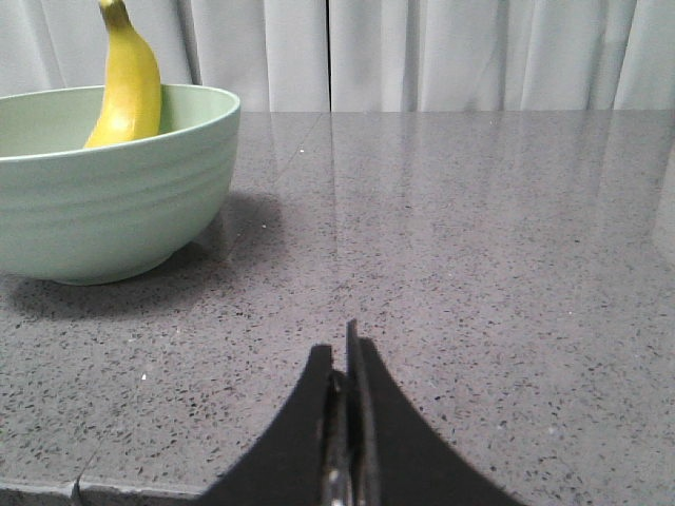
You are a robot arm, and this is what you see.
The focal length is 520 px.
Is it the point at (391, 393) or the bowl located at (104, 190) that's closer to the camera? -> That would be the point at (391, 393).
Which is at less depth: the point at (579, 367) or the point at (358, 302)? -> The point at (579, 367) is closer to the camera.
Is the point at (101, 37) nearer the camera than the point at (323, 334), or is it the reverse? -> Should be the point at (323, 334).
Find the distance between the point at (233, 148) and the camera. Roughly is fine. -> Its depth is about 32 centimetres.
How far does the camera sit from the point at (601, 71)? Roughly is fine. -> About 68 centimetres.
How much distance lies between the point at (358, 302) and the bowl located at (104, 190), point to point? Roughly is fine. -> Straight line: 14 centimetres.
Give an estimate of the distance between the point at (601, 71) and the point at (101, 37). Roughly is fine. -> My estimate is 69 centimetres.
